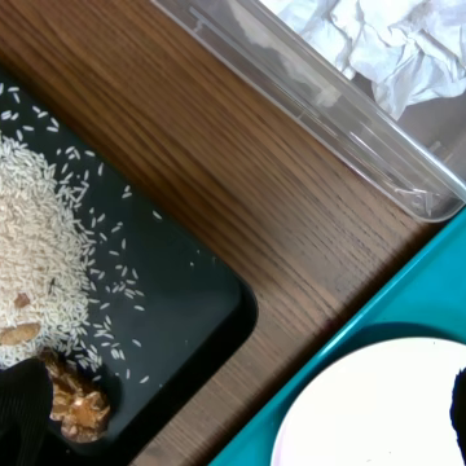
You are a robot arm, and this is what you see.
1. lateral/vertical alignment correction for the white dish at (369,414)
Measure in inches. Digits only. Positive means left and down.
[-3.2, 6.7]
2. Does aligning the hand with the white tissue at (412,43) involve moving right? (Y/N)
Y
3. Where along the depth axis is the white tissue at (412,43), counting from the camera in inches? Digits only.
8.9
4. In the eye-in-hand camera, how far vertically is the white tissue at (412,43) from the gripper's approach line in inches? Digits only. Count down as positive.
-2.6
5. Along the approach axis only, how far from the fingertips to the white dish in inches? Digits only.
5.4
